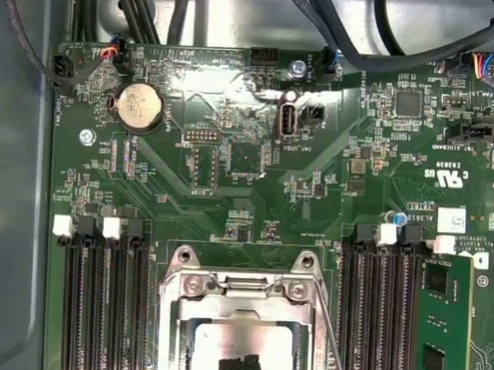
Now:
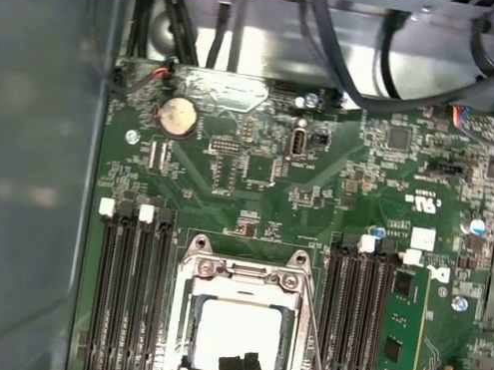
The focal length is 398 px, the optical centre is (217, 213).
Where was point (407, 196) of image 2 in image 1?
[427, 171]
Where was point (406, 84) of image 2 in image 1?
[409, 38]
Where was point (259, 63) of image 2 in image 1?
[232, 33]
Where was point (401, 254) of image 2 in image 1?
[430, 242]
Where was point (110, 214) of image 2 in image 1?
[68, 234]
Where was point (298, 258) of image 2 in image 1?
[305, 261]
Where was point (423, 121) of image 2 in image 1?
[435, 78]
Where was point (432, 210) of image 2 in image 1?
[459, 185]
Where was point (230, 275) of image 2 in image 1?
[223, 291]
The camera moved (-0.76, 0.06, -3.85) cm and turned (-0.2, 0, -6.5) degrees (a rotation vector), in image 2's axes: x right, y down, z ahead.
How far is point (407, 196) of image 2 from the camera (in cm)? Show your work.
Same point in image 1: (427, 171)
Lens distortion: small
Without the rotation = (427, 171) rotated by (0.2, 0, 6.5) degrees = (431, 194)
Shift in x = 431 - 407 = 24 px
Pixels from centre = 431 - 217 = 214 px
Depth = (focal length * move right - pixels from centre * move ahead) / shift = (398 * (-0.76) - 214 * (-3.85)) / 24 = (-302.48 - (-823.9)) / 24 = 521.42 / 24 = 21.7 cm
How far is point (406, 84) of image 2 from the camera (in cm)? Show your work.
Same point in image 1: (409, 38)
Lens distortion: small
Without the rotation = (409, 38) rotated by (0.2, 0, 6.5) degrees = (428, 59)
Shift in y = 59 - 84 = -25 px
Pixels from centre = 59 - 213 = -154 px
Depth = (focal length * move down - pixels from centre * move ahead) / shift = (398 * 0.06 - (-154) * (-3.85)) / (-25) = (23.88 - 592.9) / (-25) = -569.02 / (-25) = 22.8 cm
